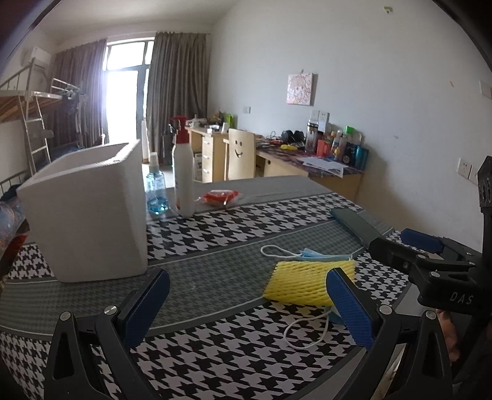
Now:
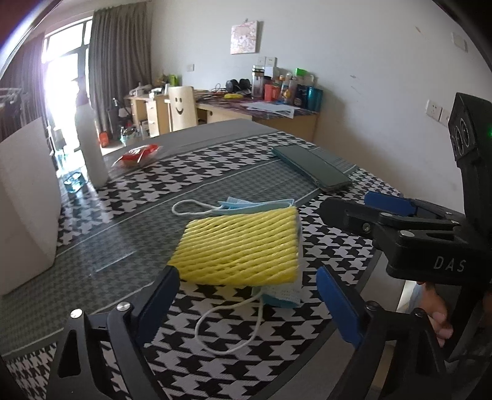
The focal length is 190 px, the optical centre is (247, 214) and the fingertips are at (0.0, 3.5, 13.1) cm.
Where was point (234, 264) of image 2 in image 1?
[315, 292]
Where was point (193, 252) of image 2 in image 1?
[284, 283]
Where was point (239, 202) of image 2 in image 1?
[313, 253]
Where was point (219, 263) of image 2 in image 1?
[306, 291]
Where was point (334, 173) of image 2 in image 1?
[375, 234]
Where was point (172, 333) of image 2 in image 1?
[267, 335]
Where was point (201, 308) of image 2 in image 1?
[287, 320]
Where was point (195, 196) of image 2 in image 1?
[276, 242]
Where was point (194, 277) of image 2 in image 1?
[286, 298]
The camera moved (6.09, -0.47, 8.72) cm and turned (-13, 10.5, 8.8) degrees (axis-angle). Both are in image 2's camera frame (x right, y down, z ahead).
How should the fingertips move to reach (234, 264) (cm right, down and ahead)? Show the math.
Same point in image 1: (315, 292)
Lens distortion: too large to triangulate
Depth ≈ 13.6 cm
Right of the camera = (x − centre x) × depth / focal length = (234 − 247) × 13.6 / 190 = -0.9 cm
Down from the camera = (y − centre y) × depth / focal length = (264 − 214) × 13.6 / 190 = 3.6 cm
From the fingertips = (right, down, depth) − fingertips = (-0.9, 3.6, 13.6) − (0.0, 3.5, 13.1) = (-0.9, 0.1, 0.5) cm
Between the fingers? yes
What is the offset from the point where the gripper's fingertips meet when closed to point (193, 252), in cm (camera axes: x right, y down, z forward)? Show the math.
Same point in image 1: (284, 283)
Lens distortion: too large to triangulate
Depth ≈ 15.7 cm
Right of the camera ≈ -4.7 cm
Down from the camera ≈ 3.3 cm
From the fingertips = (right, down, depth) − fingertips = (-4.7, 3.3, 15.7) − (0.0, 3.5, 13.1) = (-4.7, -0.2, 2.6) cm
Between the fingers? no
